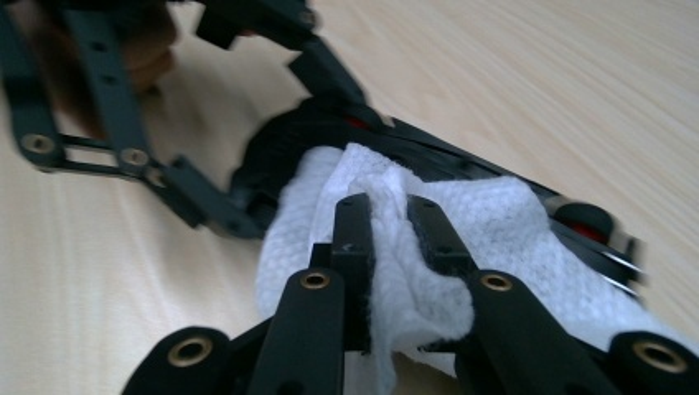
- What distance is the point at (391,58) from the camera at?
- About 231 mm.
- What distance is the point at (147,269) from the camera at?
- About 142 mm.
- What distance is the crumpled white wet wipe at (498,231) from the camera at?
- About 96 mm.
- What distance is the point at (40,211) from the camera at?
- About 155 mm.
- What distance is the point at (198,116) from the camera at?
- About 193 mm.
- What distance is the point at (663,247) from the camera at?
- About 158 mm.
